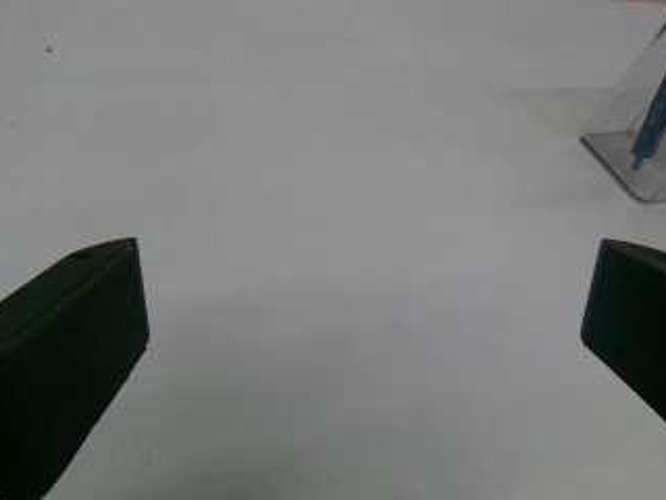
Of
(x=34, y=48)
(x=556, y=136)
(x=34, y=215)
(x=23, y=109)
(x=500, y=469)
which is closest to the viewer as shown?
(x=500, y=469)

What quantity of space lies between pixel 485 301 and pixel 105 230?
156 millimetres

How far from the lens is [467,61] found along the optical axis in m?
0.311

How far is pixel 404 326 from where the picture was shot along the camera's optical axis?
174mm

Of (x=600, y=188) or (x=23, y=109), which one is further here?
(x=600, y=188)

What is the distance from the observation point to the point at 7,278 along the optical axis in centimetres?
15.5

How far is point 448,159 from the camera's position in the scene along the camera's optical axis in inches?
9.50

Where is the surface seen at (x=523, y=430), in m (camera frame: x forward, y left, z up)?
(0.157, -0.067, -0.063)

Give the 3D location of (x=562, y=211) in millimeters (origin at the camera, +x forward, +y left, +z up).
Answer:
(233, -119, 20)

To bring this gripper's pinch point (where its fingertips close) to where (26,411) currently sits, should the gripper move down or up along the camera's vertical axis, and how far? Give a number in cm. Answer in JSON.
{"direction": "down", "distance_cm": 1.9}

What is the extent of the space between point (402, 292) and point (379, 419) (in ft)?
0.174

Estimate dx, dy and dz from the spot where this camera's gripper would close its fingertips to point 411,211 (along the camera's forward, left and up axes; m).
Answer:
(0.101, -0.026, 0.020)

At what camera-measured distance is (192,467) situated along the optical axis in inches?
5.18

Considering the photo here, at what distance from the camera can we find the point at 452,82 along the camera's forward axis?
290mm

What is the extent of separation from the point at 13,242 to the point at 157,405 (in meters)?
0.083

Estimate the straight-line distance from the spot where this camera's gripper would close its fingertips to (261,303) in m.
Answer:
0.070

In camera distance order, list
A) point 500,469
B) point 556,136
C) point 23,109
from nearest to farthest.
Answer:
1. point 500,469
2. point 23,109
3. point 556,136

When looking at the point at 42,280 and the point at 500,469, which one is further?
the point at 500,469

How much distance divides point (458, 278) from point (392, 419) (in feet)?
0.231

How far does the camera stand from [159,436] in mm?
135

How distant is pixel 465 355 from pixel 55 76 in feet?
0.761

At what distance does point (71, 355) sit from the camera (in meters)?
0.068

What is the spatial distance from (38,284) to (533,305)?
18.0cm

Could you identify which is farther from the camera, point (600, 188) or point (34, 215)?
point (600, 188)

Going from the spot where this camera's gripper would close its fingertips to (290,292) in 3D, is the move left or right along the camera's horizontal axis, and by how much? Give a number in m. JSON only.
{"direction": "left", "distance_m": 0.027}

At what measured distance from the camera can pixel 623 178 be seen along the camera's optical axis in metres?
0.258

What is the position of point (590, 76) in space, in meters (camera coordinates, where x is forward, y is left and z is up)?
(0.333, -0.191, 0.129)
